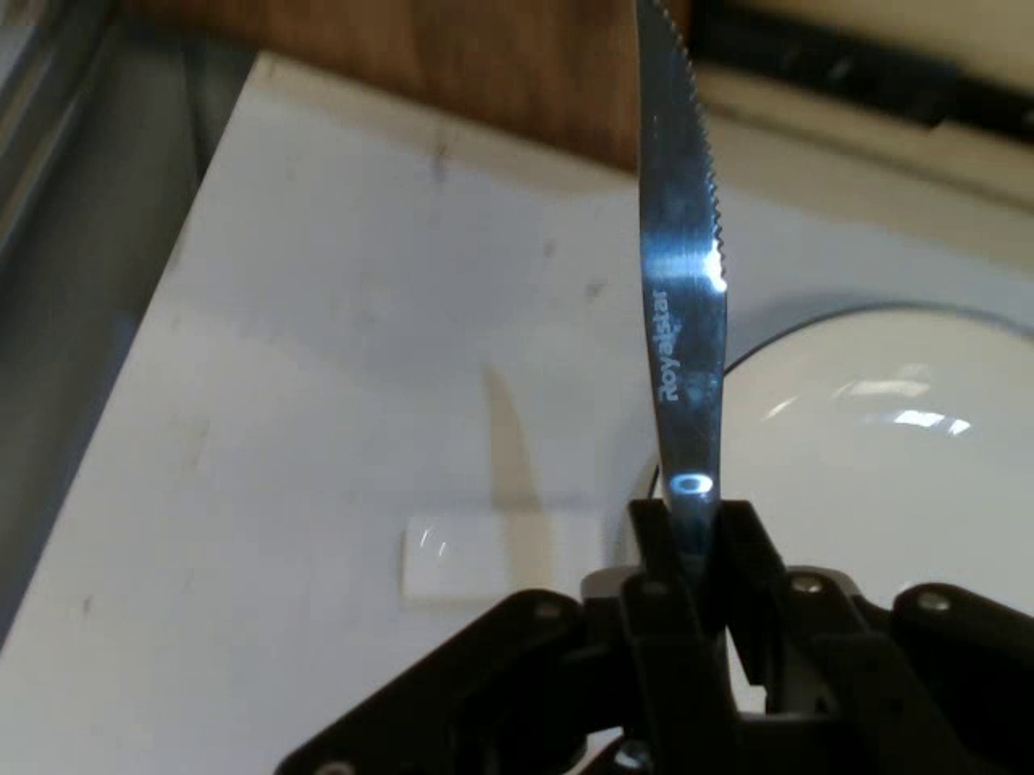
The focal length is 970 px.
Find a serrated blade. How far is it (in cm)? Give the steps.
Pixel: (679, 275)
Opposite edges: (644, 297), (726, 292)
Size in the image = √((726 − 644)² + (297 − 292)²) = 82 px
True size ≈ 1.4 cm
Depth = focal length × true size / size in the image = 970 × 1.4 / 82 = 16.6 cm
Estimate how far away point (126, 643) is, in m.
0.37
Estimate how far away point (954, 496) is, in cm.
35.6
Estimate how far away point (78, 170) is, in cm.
45.7
